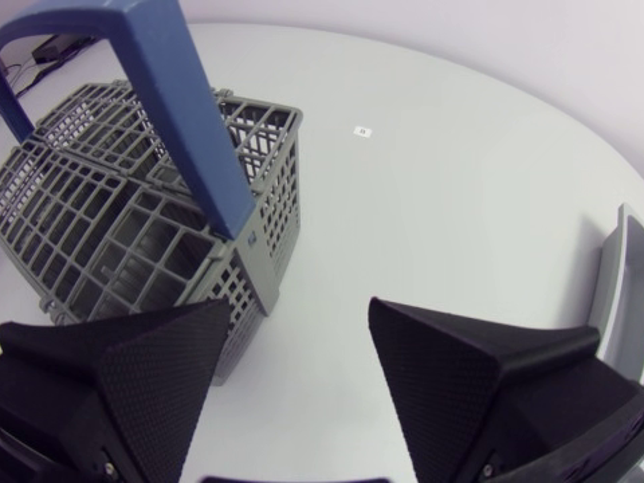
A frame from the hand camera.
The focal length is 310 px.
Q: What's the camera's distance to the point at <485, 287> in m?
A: 0.232 metres.
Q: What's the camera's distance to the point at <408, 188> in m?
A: 0.280 metres.
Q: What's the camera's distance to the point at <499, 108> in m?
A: 0.362 metres.
